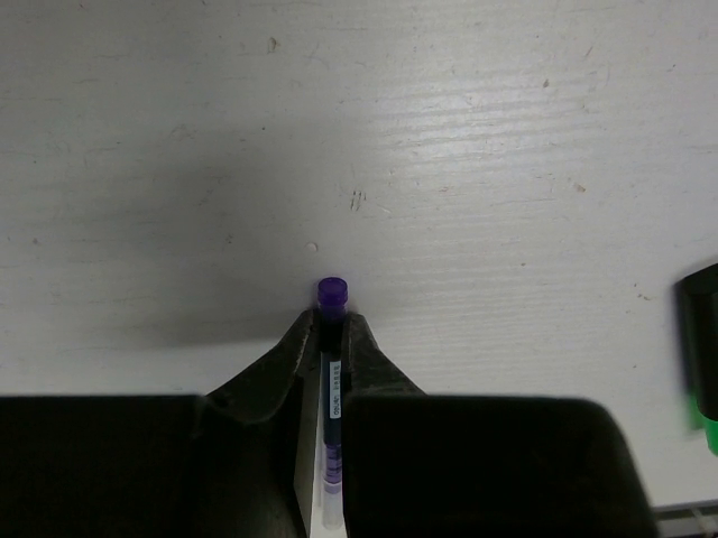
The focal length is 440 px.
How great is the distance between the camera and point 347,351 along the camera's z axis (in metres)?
0.11

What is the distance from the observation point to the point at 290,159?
119mm

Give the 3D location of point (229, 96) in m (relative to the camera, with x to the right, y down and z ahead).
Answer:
(-0.030, -0.044, 0.109)

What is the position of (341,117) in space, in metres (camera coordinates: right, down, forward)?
(-0.002, -0.040, 0.114)

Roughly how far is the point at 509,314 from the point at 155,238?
0.12 metres

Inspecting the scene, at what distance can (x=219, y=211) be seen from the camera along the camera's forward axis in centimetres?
12.6

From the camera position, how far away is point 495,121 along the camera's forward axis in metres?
0.12

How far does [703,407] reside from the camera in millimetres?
179

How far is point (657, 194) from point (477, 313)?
0.07 m

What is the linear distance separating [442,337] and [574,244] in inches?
2.14

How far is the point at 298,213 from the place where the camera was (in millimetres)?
128

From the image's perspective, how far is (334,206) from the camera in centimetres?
12.8

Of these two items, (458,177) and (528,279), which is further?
(528,279)

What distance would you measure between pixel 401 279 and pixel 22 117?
0.367 feet

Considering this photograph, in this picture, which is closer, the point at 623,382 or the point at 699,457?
the point at 623,382

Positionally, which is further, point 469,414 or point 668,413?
point 668,413

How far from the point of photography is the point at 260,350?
0.16m

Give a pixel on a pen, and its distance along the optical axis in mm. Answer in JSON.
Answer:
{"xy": [331, 295], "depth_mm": 141}
